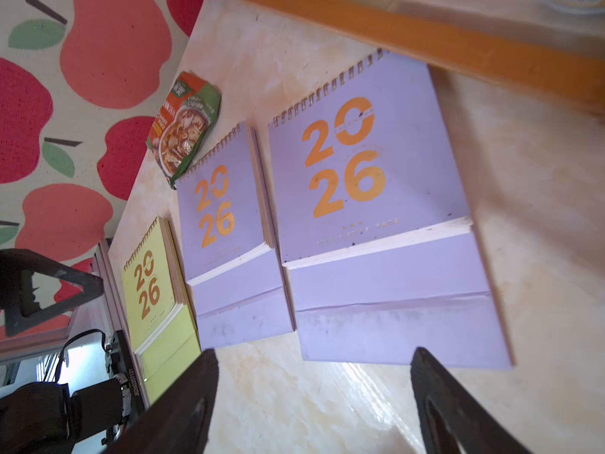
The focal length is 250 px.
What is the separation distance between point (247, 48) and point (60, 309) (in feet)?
1.012

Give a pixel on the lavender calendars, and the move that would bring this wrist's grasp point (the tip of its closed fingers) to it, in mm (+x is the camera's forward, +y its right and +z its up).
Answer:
(371, 165), offset (102, 51, 94)

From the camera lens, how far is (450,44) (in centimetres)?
15.1

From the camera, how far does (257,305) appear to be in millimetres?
266

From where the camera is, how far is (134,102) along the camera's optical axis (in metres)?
0.472

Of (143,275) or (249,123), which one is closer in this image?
(249,123)

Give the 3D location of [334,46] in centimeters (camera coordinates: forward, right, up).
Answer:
(23.2, 3.0, 15.8)

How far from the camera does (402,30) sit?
0.169 metres

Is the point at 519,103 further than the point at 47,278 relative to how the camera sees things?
No

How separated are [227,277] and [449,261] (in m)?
0.229

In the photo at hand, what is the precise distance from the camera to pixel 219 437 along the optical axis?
29.2 centimetres

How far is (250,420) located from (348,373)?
0.430 ft

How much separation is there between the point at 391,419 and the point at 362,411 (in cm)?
2.2

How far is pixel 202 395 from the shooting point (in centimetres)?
9.1

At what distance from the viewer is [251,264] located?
10.91 inches

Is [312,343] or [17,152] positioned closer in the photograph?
[312,343]

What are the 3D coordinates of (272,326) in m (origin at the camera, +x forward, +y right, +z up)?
(0.254, -0.029, -0.091)

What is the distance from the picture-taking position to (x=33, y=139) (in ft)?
1.384
